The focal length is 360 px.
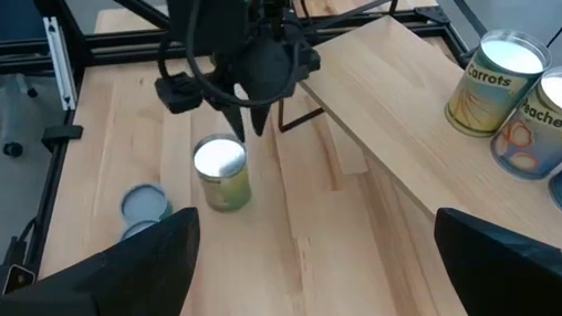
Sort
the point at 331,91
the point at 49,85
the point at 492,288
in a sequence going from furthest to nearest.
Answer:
1. the point at 49,85
2. the point at 331,91
3. the point at 492,288

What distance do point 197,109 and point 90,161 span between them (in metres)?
0.190

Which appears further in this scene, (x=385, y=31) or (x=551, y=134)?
(x=385, y=31)

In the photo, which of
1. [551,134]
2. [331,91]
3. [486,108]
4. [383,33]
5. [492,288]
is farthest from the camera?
[383,33]

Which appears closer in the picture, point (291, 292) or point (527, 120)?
point (527, 120)

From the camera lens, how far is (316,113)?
0.626 metres

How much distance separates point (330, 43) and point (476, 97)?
217mm

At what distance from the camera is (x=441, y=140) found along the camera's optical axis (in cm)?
41.1

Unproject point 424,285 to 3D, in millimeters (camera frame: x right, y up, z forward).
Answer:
(187, -166, 457)

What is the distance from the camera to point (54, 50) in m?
0.607

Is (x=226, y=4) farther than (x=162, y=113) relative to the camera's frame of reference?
No

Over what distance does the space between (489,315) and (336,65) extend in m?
0.435

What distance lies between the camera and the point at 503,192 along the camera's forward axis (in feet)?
1.222

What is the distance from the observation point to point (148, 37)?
0.721 metres

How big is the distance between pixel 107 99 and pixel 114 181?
0.589ft

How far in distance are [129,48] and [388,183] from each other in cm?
56.0

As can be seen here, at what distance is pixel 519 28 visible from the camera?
7.656ft

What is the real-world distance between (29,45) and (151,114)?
1.009 feet

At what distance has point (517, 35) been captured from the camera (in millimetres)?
370

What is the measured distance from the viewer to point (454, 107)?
417 millimetres

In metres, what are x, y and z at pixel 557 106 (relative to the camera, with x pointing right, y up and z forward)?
(0.249, 0.046, 0.313)

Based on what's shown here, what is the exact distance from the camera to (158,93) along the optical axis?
36.7 centimetres

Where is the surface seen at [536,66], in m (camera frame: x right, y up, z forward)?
(0.252, 0.090, 0.344)
